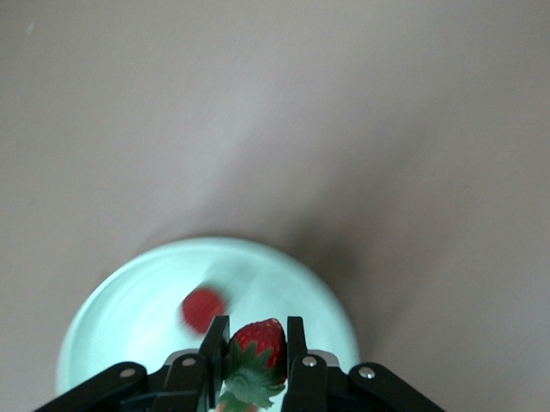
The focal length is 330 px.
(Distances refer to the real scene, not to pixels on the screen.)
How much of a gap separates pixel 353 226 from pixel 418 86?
0.109 metres

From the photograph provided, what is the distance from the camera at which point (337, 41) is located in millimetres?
229

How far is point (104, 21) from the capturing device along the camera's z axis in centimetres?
22.3

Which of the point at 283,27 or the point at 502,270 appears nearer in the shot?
the point at 283,27

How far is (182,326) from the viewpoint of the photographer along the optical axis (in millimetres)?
241

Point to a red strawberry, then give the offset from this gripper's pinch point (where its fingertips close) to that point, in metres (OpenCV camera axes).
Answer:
[260,342], offset (0.003, -0.008, -0.029)

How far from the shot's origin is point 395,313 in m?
0.250

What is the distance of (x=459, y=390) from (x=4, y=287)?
35.2 centimetres

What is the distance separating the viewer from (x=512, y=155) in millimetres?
241

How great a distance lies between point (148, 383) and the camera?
0.111 metres

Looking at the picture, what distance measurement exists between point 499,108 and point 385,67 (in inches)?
3.48

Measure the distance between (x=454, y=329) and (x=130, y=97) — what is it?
11.51 inches

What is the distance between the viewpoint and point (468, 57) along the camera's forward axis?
0.764 feet

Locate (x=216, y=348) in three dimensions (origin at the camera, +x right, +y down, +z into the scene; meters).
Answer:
(-0.024, 0.055, 0.131)

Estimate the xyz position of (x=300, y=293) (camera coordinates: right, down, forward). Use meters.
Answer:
(0.016, 0.059, 0.235)

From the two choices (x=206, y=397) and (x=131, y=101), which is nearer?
(x=206, y=397)

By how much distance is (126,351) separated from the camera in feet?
0.784

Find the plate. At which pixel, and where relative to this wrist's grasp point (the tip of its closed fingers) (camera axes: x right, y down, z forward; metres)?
(129, 300), offset (-0.094, 0.002, 0.068)

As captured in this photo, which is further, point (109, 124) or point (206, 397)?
point (109, 124)
